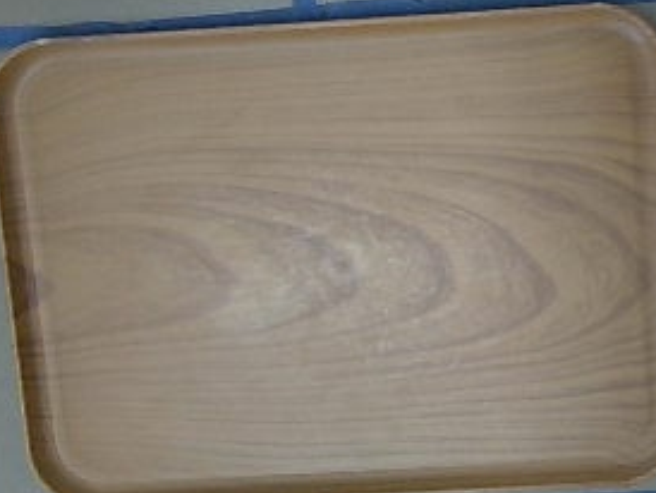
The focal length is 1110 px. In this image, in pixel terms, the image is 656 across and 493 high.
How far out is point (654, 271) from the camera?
0.498 metres

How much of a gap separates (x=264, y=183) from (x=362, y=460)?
5.54 inches

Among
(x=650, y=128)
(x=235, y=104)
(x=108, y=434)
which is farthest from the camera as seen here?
(x=108, y=434)

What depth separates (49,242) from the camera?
545mm

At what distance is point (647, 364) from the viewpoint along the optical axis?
1.663ft

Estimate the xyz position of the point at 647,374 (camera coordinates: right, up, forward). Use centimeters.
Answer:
(14.9, -6.1, 50.8)

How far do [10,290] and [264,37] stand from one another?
0.553 feet

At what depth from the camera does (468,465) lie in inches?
21.00

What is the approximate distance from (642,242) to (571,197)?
1.55 inches

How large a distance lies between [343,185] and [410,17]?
0.083 m

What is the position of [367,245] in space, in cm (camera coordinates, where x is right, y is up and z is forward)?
(1.8, 0.1, 52.0)

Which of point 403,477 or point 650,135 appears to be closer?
point 650,135

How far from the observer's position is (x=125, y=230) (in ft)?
1.765

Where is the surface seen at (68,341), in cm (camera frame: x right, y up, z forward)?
(-12.0, -4.4, 55.3)

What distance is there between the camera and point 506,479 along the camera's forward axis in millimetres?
531

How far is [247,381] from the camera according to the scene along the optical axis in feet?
1.783

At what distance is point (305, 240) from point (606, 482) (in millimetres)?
182

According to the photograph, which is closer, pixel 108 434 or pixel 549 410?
pixel 549 410

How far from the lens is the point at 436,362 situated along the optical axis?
0.526 metres

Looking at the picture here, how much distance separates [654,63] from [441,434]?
20.1cm

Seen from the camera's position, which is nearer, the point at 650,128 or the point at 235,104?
the point at 650,128

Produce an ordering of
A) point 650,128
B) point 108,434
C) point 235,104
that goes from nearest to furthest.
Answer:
point 650,128 → point 235,104 → point 108,434

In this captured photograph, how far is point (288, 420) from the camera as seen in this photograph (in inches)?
21.42
